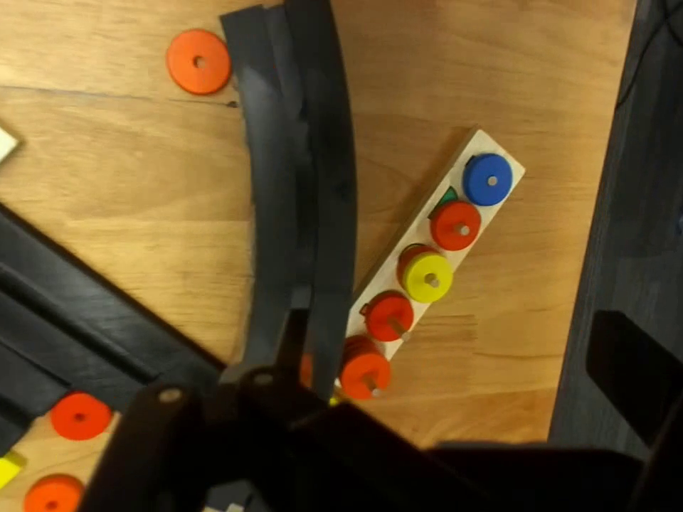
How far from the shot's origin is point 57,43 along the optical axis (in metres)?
0.30

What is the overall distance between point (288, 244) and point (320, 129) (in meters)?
0.07

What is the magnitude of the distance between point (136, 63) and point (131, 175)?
6.7cm

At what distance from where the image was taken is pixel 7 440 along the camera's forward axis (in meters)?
0.34

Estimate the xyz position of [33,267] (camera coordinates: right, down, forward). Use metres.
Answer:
(-0.186, 0.007, 0.321)

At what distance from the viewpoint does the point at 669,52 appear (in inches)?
57.12

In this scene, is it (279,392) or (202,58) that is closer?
(279,392)

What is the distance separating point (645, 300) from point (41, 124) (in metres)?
1.82

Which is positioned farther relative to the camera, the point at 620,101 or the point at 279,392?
the point at 620,101

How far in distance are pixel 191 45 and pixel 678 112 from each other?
164.4 cm

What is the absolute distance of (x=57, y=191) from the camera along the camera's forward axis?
12.74 inches

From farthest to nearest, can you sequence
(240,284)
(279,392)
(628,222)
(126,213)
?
(628,222) → (240,284) → (126,213) → (279,392)

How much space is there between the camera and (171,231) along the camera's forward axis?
1.140 ft

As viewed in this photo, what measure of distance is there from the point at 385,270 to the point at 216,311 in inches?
4.88

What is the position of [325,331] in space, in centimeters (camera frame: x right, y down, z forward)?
(-1.0, 4.7, 32.3)

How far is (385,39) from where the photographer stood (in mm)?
349

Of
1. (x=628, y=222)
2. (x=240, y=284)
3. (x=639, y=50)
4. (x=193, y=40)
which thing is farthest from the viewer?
(x=628, y=222)

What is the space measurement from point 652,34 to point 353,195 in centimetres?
150.9

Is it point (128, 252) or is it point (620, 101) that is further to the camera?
point (620, 101)

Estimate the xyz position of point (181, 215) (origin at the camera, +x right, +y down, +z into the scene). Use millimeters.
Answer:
(-105, -27, 346)

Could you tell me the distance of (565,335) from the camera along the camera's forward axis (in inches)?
18.09

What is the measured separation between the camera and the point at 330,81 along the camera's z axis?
0.30 meters

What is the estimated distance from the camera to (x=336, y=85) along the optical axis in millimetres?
300
